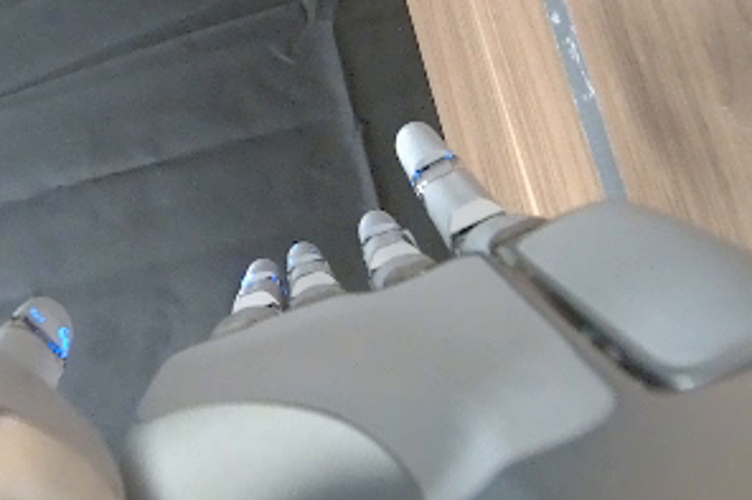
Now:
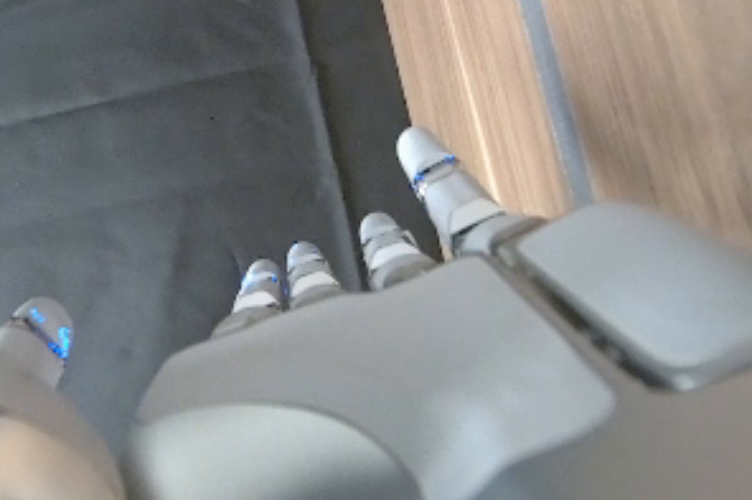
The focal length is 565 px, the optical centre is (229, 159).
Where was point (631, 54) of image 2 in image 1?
[688, 171]
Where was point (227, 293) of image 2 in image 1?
hidden
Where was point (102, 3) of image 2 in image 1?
[155, 67]
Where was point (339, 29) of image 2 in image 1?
[381, 87]
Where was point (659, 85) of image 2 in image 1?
[716, 203]
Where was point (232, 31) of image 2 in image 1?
[279, 92]
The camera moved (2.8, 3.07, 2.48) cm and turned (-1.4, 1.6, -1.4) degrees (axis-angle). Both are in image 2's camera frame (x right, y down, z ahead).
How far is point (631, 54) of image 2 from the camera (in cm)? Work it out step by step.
Match in image 1: (688, 171)
Lens distortion: small, but non-square pixels can throw off triangulation
Estimated depth: about 16.4 cm
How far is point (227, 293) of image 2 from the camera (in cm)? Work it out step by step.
Match in image 1: hidden, so can't triangulate
Estimated depth: about 42.0 cm
